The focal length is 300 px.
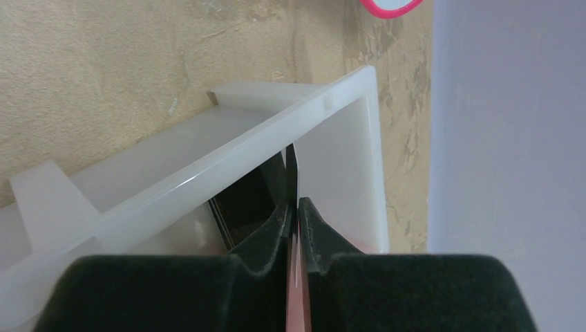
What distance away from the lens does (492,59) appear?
0.352m

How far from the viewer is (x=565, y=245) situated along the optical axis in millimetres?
388

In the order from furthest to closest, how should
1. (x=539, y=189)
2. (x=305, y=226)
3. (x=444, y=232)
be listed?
(x=444, y=232) > (x=539, y=189) > (x=305, y=226)

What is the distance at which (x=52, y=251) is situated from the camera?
0.203 ft

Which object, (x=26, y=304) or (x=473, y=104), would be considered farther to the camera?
(x=473, y=104)

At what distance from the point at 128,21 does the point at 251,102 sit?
0.062 meters

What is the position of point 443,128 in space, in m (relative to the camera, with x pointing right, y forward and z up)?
(0.210, 0.431, 0.062)

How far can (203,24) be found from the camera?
0.152 metres

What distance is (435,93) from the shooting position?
0.404 metres

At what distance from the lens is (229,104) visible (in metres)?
0.155

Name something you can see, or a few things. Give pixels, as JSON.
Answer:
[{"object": "thin credit card", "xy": [291, 173]}, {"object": "white bin", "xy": [208, 148]}]

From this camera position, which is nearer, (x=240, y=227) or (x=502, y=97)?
(x=240, y=227)

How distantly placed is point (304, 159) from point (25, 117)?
129mm

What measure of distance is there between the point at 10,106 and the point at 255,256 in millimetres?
108

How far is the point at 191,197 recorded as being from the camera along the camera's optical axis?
0.267 feet

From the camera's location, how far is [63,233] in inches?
2.67

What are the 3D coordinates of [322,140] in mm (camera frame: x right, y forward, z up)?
(13, 164, 17)

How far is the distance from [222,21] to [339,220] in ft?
0.440
